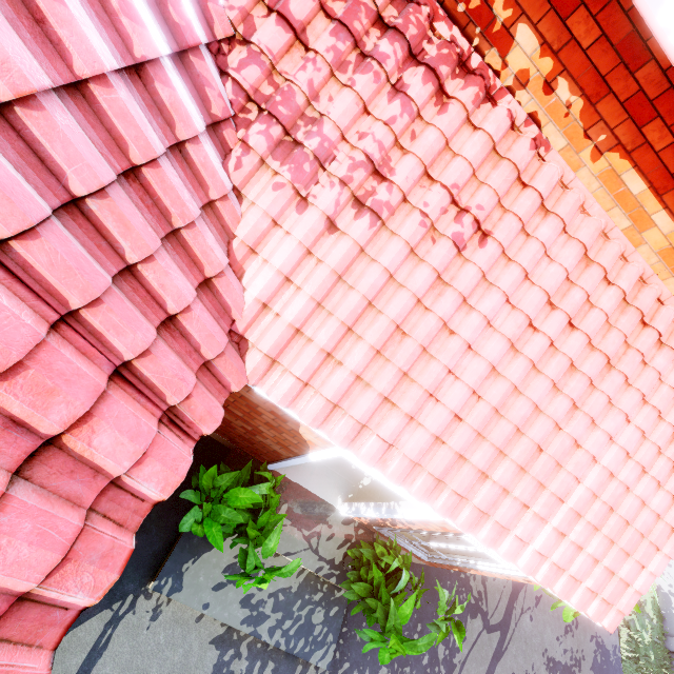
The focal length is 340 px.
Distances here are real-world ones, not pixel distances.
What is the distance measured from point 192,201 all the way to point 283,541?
5098mm

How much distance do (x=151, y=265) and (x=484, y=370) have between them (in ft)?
9.24

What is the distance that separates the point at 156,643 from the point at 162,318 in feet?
15.5

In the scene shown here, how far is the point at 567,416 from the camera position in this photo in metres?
3.47

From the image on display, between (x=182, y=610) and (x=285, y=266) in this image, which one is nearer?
(x=285, y=266)

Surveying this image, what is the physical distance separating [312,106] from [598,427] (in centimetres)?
412

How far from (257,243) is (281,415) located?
6.69ft

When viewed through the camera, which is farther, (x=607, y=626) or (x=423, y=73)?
(x=607, y=626)

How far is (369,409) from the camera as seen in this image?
2.97 m

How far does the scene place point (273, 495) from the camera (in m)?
4.16

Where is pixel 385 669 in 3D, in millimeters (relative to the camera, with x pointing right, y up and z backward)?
(828, -5619, -5699)

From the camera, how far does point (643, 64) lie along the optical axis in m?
2.39

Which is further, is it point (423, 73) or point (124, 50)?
point (423, 73)

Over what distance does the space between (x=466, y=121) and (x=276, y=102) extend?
1544 millimetres

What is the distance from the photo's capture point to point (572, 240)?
312cm

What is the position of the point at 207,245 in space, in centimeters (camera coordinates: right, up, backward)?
(-87, 62, -229)

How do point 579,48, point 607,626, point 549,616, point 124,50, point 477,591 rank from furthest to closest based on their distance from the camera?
point 549,616 > point 477,591 > point 607,626 > point 579,48 > point 124,50

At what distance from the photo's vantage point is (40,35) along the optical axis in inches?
58.5

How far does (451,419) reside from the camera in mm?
3191

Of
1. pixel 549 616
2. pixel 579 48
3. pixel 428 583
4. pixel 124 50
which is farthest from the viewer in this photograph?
pixel 549 616

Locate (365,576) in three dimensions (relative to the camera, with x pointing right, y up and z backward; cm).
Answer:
(41, -340, -478)

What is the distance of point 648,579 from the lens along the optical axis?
159 inches

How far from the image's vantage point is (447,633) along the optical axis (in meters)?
4.56
